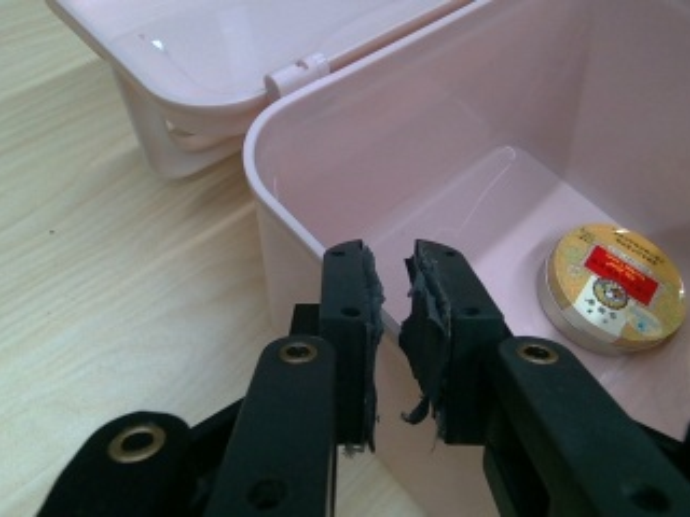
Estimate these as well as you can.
Pick the nearer of the red label seen at (622, 272) and the point at (527, 227). Use a full sentence.

From the camera's viewpoint, the closer of the red label seen at (622, 272) and the point at (527, 227) is the red label seen at (622, 272).

which of the point at (626, 343) and the point at (673, 248) does the camera see from farther away
Use a full sentence.

Between the point at (626, 343) and the point at (673, 248), the more distant from the lens is the point at (673, 248).

Report the depth value at the point at (591, 65). Use a full sentence.

From where the picture was taken, the point at (591, 65) is about 24.6 centimeters away.

How far is the point at (363, 160) from me, looking through this camera? Use a full sentence.

From where the picture was taken, the point at (363, 160) is about 19.7 centimeters away.

Distance from the red label seen at (622, 272) to the point at (76, 179)? Use a full sentence.

A straight line from the point at (76, 179) to the red label seen at (622, 272) would be 30.3 centimeters long.

What's the z-distance of the point at (561, 268) from the camera? Use a full sentence.

Seen from the camera, the point at (561, 268) lies at a depth of 24.1 centimeters.

Compute the depth of the point at (76, 179) in camera coordinates. Use a full sentence.

From the lens, the point at (76, 179) is about 26.7 centimeters away.

